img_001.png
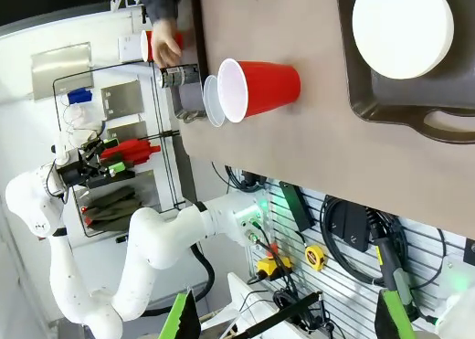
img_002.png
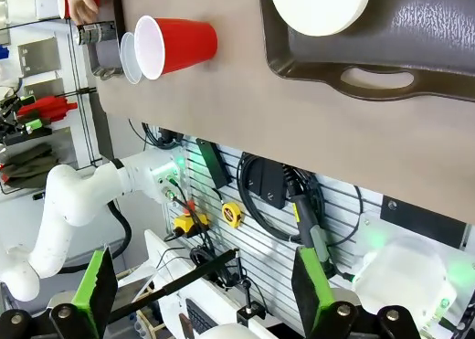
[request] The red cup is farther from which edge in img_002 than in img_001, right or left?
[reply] Right.
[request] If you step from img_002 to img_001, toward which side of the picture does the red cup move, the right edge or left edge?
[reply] Right edge.
